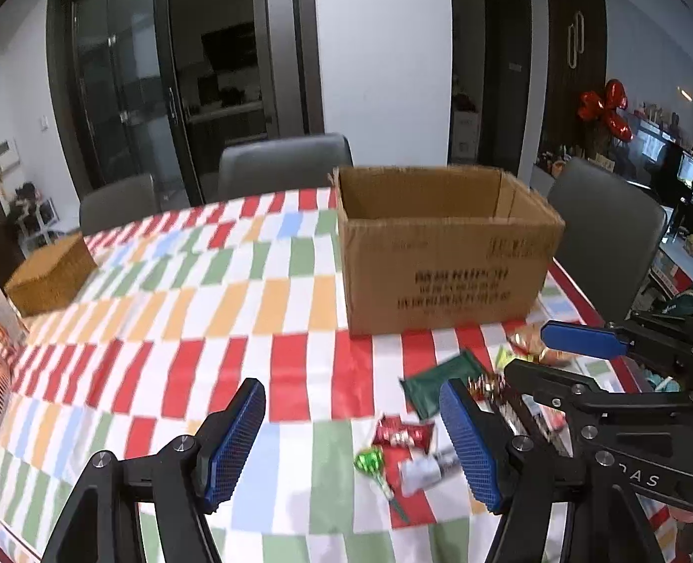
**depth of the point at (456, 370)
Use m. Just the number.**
0.29

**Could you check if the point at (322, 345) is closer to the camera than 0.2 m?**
nope

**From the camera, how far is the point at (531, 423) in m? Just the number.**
0.22

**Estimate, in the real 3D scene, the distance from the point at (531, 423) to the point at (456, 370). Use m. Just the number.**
0.10

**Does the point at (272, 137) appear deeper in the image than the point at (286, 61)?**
yep

